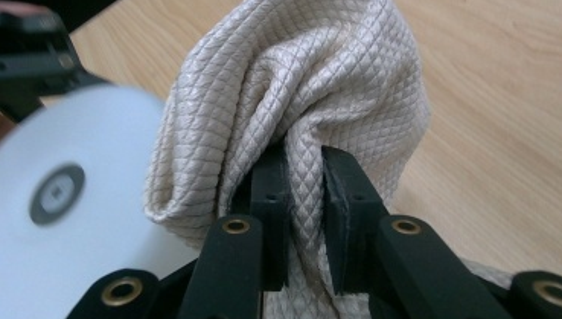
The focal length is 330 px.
camera depth of the cylinder @ (34,237) (centimetres) ... 9.3
depth at pixel (73,84) (centimetres) ... 14.0
pixel (460,125) camera distance (centimetres) ... 19.4
the cloth @ (316,77) range from camera (centimetres) ... 8.3
farthest of pixel (552,121) and pixel (346,80) ... pixel (552,121)
camera-nearest of pixel (206,206) and pixel (500,186) ... pixel (206,206)
sensor-to-pixel (274,280) distance (centimetres) ... 7.5
